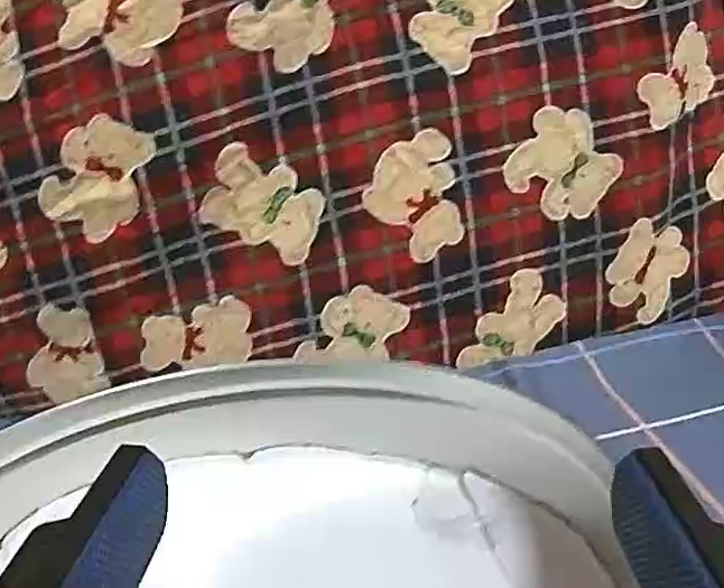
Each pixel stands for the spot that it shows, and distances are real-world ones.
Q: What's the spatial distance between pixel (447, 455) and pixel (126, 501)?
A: Roughly 21.7cm in a straight line.
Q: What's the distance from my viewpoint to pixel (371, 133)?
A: Close to 40.0cm.
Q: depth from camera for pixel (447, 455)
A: 30.1cm from the camera.
